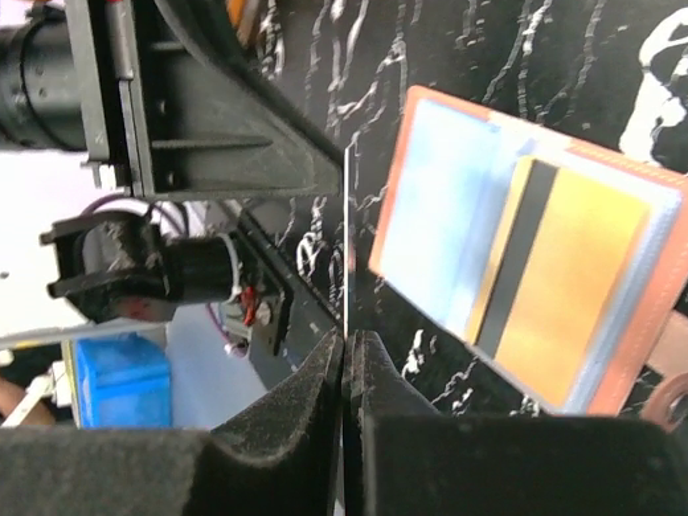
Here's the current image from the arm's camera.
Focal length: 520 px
**What depth does the camera see point (113, 183) at (millimeters)?**
217 mm

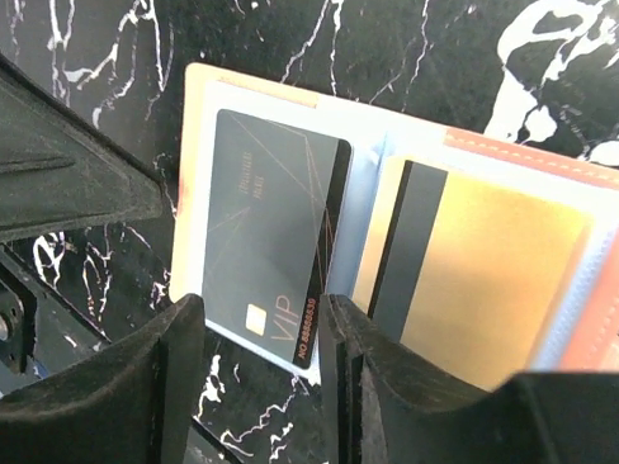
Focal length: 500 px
**What depth does the camera see point (471, 102) at (millimeters)?**
142 mm

